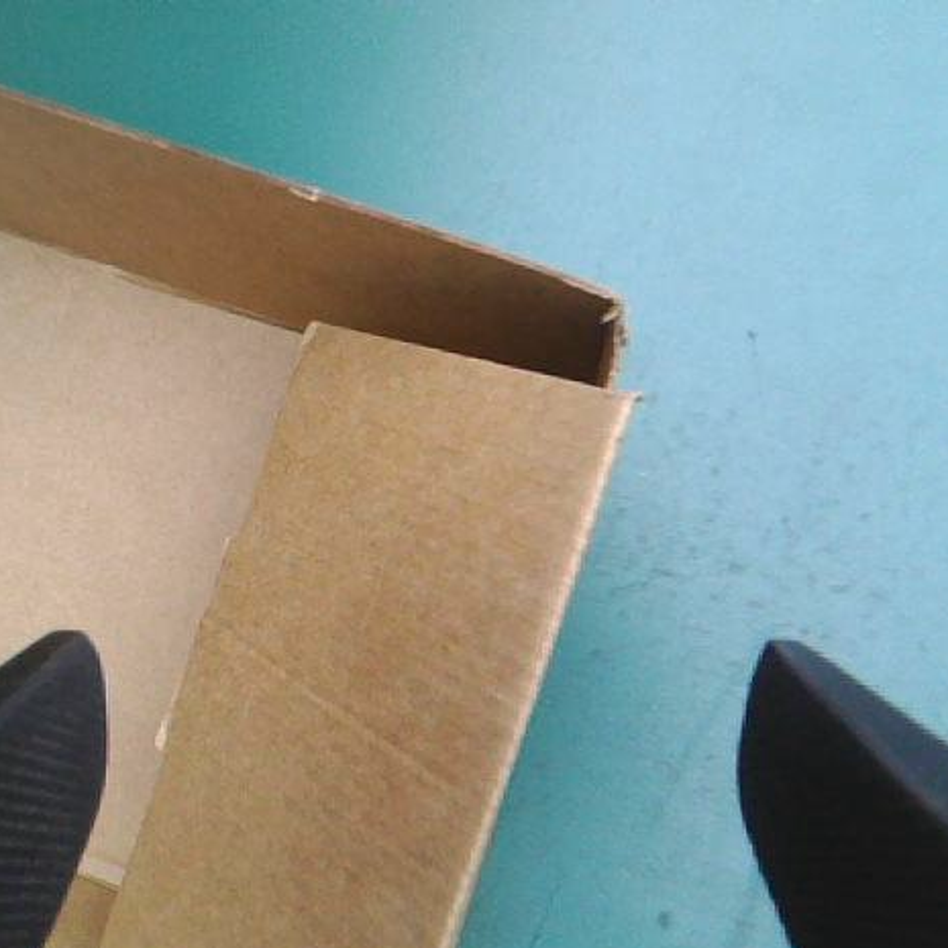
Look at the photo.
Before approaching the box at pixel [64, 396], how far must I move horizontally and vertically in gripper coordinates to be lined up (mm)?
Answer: 117mm left / 31mm down
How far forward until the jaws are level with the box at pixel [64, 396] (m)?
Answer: around 0.214m
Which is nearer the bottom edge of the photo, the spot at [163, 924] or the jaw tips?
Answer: the spot at [163, 924]
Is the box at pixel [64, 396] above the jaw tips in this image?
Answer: yes
